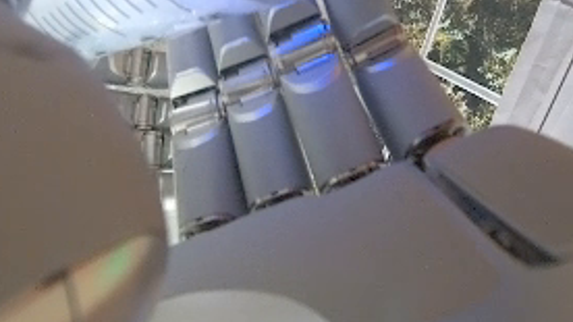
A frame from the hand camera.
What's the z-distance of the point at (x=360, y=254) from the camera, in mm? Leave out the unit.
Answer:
64
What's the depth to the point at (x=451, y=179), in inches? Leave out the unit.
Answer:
2.8
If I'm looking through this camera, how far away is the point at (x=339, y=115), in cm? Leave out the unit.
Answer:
10.3
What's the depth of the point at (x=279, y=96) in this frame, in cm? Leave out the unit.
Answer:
11.3
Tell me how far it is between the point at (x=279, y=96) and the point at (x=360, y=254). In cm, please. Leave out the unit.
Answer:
5.6
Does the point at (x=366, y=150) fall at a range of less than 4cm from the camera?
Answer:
no
